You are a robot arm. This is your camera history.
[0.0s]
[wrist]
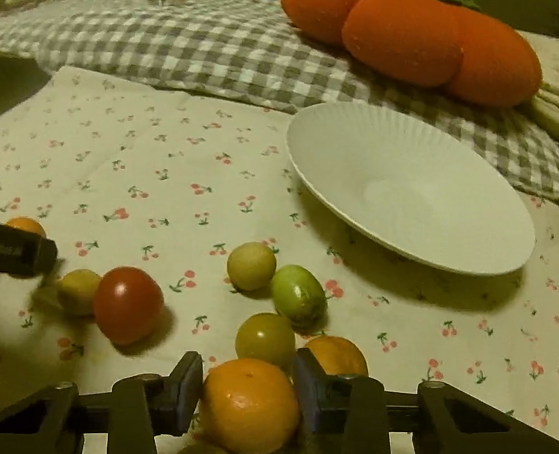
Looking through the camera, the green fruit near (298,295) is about 19.9 cm away.
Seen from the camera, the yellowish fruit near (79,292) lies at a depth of 17.9 cm.
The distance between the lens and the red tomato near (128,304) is 17.1 cm.
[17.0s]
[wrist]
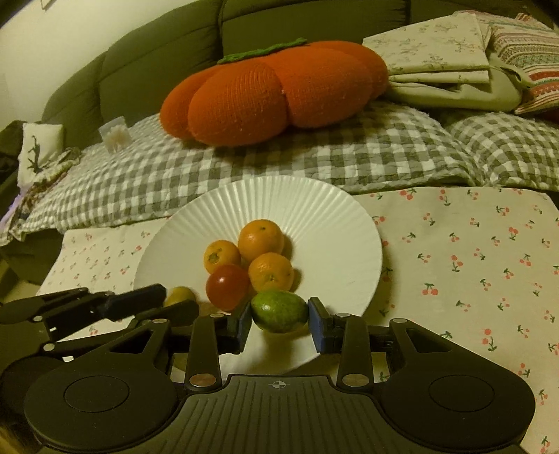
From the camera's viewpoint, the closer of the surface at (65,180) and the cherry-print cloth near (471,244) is the cherry-print cloth near (471,244).
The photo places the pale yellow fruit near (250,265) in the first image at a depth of 21.0 cm.
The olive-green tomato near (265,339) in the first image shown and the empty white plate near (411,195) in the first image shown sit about 21.5 cm from each other.
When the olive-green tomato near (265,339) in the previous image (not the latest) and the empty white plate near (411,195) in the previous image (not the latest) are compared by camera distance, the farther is the empty white plate.
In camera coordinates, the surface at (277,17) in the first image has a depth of 55.8 cm.
